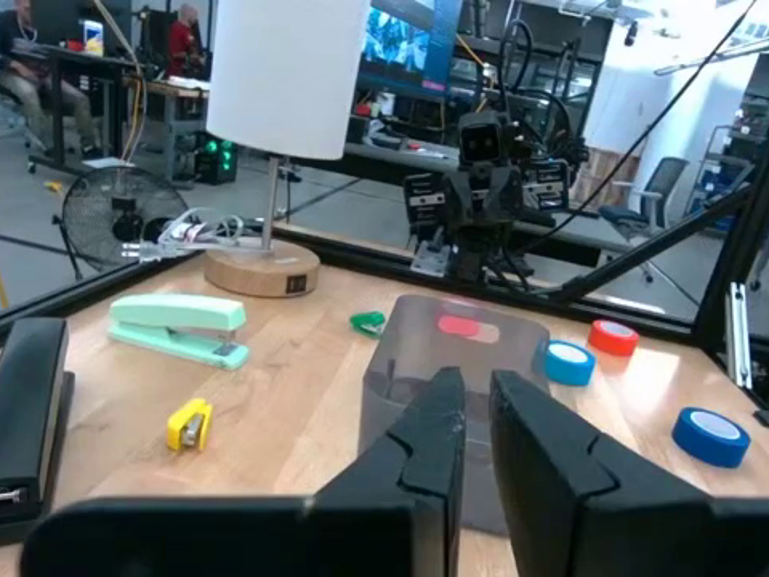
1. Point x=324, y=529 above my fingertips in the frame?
no
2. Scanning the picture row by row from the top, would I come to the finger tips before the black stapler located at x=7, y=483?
yes
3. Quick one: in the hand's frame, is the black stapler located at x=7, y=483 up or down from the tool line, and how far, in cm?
down 11.7 cm
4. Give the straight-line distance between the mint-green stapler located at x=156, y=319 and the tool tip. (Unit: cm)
about 40.9 cm
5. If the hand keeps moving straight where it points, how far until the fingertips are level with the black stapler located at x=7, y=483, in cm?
about 10.7 cm
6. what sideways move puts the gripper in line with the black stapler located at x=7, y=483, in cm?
left 21.5 cm
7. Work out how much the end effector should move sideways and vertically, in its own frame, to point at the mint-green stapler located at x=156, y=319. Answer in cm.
left 24.1 cm; down 11.5 cm
